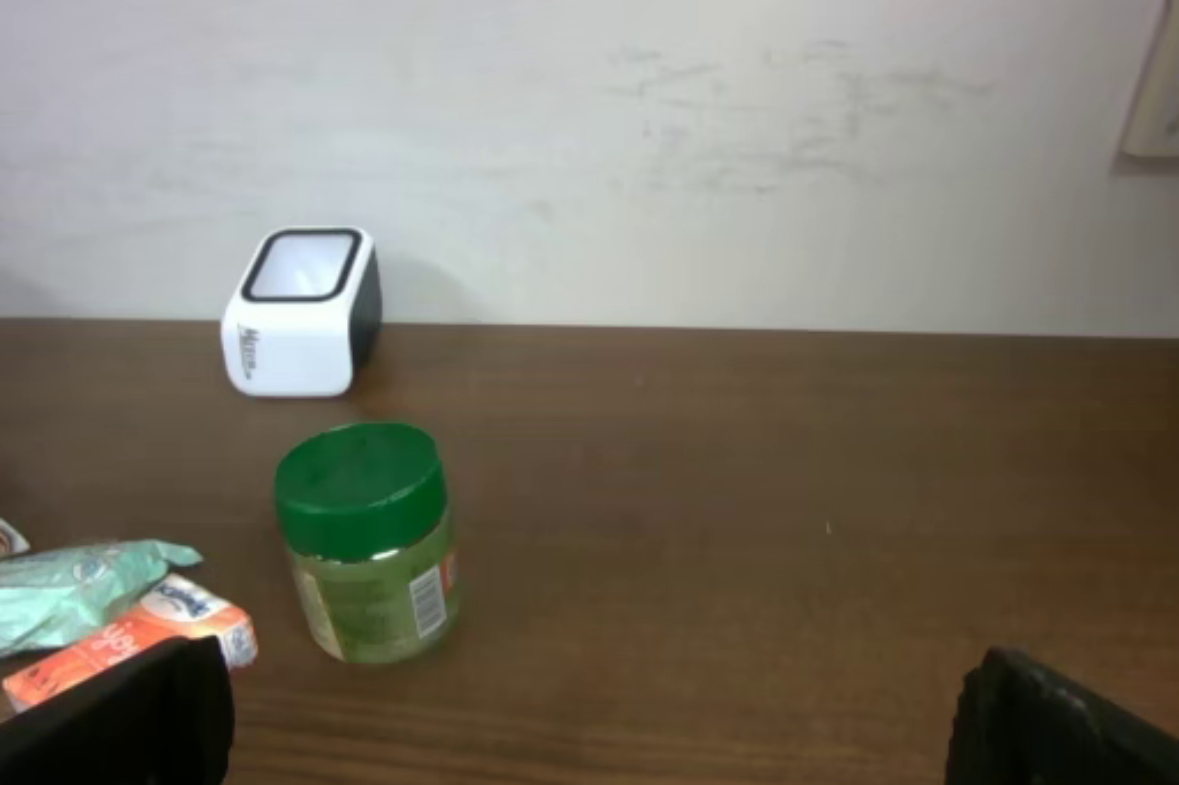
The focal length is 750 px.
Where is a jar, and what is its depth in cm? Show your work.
Location: (360, 479)
Edges: (346, 426), (393, 659)
Size in pixels = sqrt((393 - 346)**2 + (659 - 426)**2) = 238 px
Actual size ~ 9.9 cm
Depth = focal length * actual size / size in pixels = 750 * 9.9 / 238 = 31.2 cm
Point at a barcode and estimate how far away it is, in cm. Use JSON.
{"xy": [427, 588], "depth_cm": 30.4}
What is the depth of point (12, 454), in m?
0.47
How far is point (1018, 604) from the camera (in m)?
0.34
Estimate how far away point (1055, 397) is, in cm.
51.3
